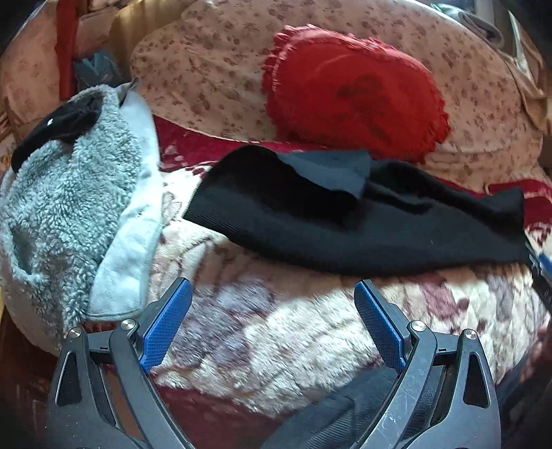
Q: Estimate how far point (x=392, y=189) lies from point (x=371, y=250) in the physical scene. Measure in centimetres. Leave out the unit.
A: 12.9
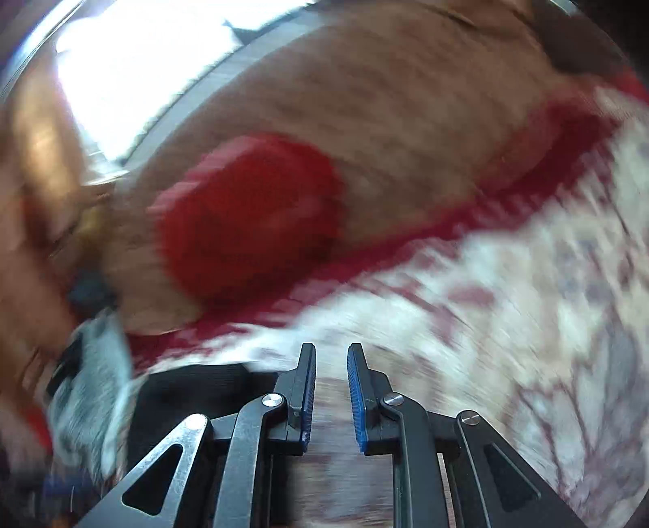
Q: Estimate how far point (x=387, y=97) lies from point (x=412, y=258) in the physical scene. Measure in centimetres. Leave out the unit.
A: 40.4
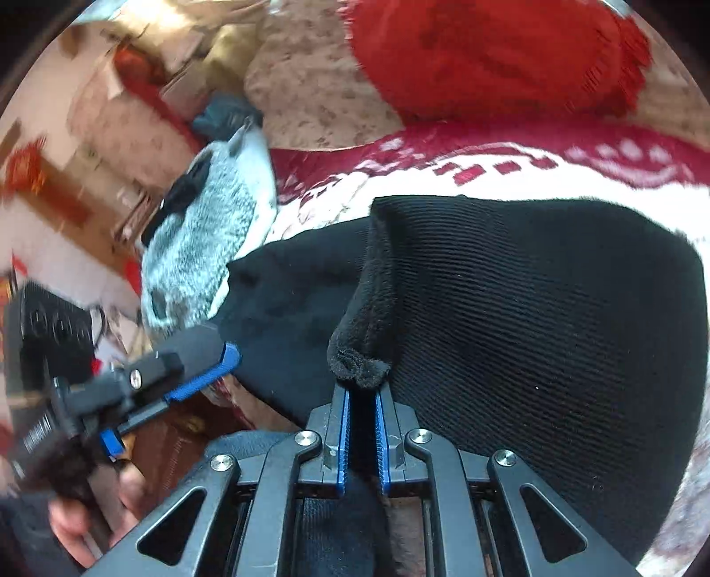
Q: Estimate how far point (x=251, y=368) lies from point (x=406, y=148) in the physical scene. Measure in centimetres. Leave out the unit.
A: 28.1
